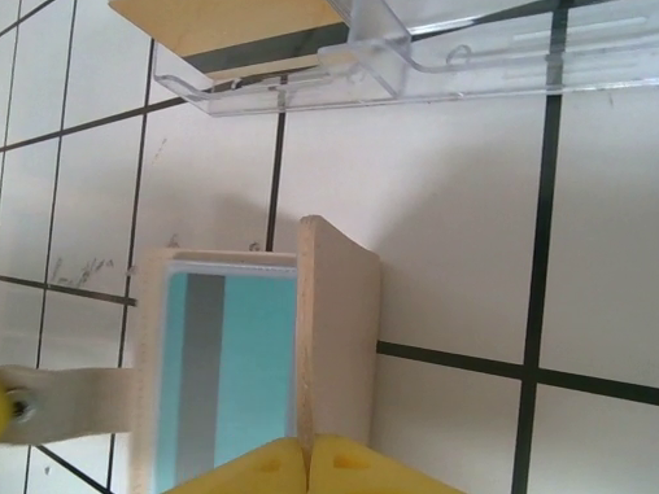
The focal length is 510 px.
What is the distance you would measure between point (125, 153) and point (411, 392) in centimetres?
20.3

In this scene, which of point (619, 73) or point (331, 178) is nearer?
point (619, 73)

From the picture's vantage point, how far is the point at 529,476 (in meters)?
0.132

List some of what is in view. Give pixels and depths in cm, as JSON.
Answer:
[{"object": "thin tan strap", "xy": [78, 402], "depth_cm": 14.5}]

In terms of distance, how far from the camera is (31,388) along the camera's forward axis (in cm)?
13.0

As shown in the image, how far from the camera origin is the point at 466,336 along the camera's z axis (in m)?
0.147

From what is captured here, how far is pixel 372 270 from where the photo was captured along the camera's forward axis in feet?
0.499

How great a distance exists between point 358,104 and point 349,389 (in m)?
0.100

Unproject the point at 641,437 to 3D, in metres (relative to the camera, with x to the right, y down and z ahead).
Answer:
(0.072, 0.044, 0.119)

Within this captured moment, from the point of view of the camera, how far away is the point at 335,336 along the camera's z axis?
10.8 cm

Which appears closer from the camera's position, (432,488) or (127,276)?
(432,488)

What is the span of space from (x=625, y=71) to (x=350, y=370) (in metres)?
0.099

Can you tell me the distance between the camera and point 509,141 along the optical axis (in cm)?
14.7

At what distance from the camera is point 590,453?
125 millimetres

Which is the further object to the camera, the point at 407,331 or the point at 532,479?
the point at 407,331

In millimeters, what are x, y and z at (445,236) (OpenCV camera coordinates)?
(34, -3, 155)

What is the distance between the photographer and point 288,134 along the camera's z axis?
199 mm

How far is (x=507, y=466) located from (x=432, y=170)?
0.284 ft
